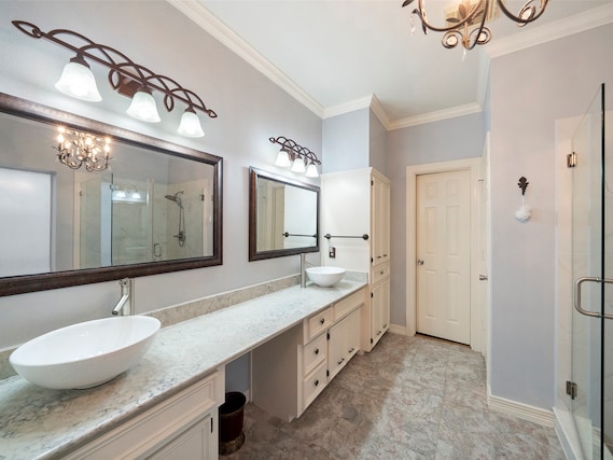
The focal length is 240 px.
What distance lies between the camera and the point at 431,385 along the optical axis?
77.5 inches

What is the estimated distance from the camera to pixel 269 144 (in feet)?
6.81

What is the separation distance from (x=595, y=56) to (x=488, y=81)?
586mm

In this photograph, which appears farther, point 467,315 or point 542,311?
point 467,315

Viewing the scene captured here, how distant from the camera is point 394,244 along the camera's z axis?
2977 mm

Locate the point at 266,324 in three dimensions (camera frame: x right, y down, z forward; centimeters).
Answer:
(-22, 55, 141)

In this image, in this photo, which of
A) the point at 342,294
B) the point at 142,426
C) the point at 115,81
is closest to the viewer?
the point at 142,426

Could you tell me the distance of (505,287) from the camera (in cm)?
166

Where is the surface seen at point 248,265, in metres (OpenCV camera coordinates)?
(-0.44, 0.28, 1.90)

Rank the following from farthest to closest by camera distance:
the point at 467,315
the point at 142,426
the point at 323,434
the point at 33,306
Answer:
the point at 467,315 > the point at 323,434 > the point at 33,306 > the point at 142,426

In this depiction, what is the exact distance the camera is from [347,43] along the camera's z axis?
1782 millimetres

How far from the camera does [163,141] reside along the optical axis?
142cm

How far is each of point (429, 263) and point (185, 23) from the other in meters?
3.16

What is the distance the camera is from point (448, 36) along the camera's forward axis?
104 cm

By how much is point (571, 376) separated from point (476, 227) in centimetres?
146

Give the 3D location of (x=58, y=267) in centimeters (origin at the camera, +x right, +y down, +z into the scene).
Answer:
(-103, 16, 107)

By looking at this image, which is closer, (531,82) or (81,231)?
(81,231)

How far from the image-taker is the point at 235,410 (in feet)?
4.84

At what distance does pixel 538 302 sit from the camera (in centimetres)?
155

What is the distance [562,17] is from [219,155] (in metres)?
2.43

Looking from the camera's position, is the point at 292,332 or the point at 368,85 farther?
the point at 368,85

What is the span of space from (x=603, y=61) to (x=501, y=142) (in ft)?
2.20

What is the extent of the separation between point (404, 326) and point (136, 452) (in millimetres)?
2783
